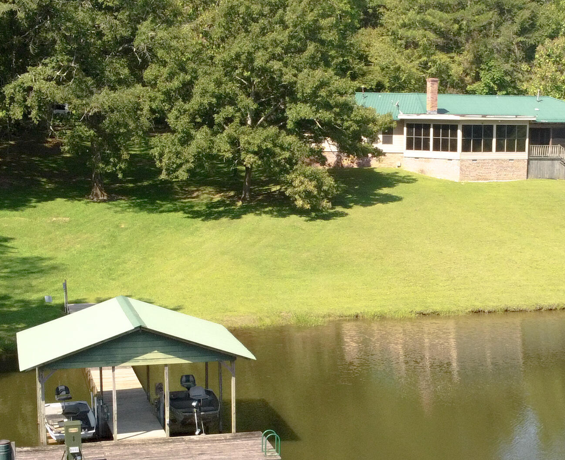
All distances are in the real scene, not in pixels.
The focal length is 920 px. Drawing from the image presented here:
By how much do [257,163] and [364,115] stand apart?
6597 millimetres

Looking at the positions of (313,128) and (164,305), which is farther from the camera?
(313,128)

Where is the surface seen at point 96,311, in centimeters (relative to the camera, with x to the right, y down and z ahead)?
(-482, 211, 2390)

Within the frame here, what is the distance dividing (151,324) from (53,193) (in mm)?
29928

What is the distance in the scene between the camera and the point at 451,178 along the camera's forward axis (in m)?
54.0

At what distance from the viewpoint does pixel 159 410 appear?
76.6 feet

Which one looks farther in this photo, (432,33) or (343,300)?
(432,33)

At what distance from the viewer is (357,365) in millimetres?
29120

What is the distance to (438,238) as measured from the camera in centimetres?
4287

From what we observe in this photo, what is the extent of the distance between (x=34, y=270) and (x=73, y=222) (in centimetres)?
674

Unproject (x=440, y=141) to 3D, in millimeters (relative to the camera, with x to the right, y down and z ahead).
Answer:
(9469, -5295, 54577)

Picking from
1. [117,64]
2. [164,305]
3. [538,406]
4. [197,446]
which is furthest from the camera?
[117,64]

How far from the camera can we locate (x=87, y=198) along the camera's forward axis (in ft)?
161

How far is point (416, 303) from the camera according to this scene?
118 feet

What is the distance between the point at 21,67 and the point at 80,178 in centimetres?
716

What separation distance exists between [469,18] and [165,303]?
45030 millimetres

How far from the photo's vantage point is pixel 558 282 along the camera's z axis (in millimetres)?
38396

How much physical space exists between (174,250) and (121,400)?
56.7 ft

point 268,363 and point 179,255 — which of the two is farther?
point 179,255

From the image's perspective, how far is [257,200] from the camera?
1937 inches

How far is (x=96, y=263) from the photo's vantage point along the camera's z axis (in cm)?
3979

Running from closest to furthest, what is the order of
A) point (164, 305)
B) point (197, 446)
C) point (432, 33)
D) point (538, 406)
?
1. point (197, 446)
2. point (538, 406)
3. point (164, 305)
4. point (432, 33)

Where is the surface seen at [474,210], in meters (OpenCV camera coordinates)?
(9.95, -0.99, 47.13)
